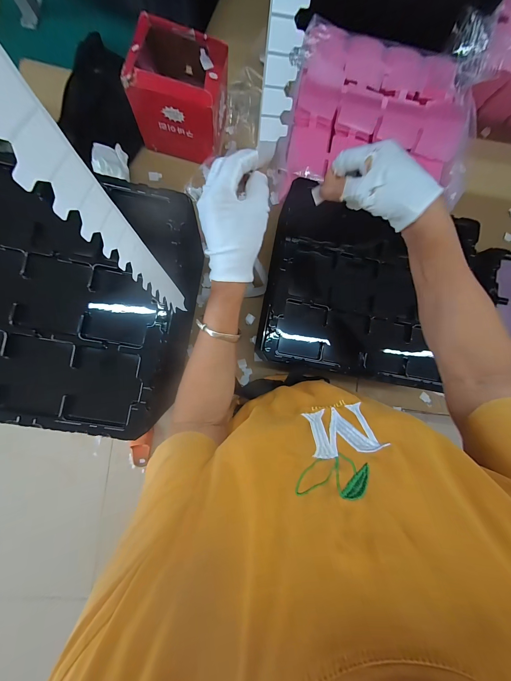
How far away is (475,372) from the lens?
293 mm

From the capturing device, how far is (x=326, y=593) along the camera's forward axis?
146 millimetres

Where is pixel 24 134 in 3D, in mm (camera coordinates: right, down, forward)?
(-86, -77, 97)

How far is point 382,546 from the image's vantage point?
0.165 metres

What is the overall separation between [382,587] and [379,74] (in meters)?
0.728

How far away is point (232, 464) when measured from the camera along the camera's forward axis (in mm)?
231

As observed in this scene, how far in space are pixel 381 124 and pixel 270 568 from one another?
0.646 meters

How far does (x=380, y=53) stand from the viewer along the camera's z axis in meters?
0.480

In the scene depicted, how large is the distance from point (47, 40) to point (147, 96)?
1.152 ft

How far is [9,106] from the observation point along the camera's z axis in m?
0.089

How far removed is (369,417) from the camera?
0.264m

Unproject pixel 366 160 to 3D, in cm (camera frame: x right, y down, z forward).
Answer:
(11.7, -19.0, 27.4)

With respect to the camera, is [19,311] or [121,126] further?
[121,126]

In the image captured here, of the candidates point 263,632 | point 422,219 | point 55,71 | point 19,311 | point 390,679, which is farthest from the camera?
point 55,71

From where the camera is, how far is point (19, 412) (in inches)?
12.58

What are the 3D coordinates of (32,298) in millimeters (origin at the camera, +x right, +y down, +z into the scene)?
(-292, -55, 339)

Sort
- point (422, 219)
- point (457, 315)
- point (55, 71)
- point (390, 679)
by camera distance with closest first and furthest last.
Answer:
point (390, 679) < point (422, 219) < point (457, 315) < point (55, 71)

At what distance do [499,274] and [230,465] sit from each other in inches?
26.80

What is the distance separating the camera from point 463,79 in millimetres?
467

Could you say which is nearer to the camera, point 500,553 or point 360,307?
point 500,553

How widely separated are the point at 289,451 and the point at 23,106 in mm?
268

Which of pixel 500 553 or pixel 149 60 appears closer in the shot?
pixel 500 553

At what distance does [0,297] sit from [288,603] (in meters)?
0.428
